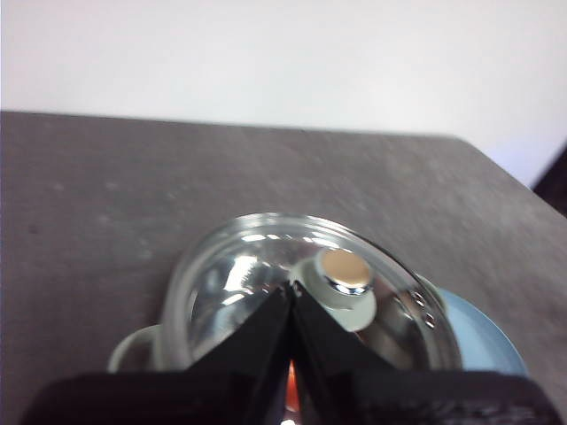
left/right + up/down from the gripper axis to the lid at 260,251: 2.8 cm left, 10.0 cm down
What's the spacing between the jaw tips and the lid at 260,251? ~25.8 cm
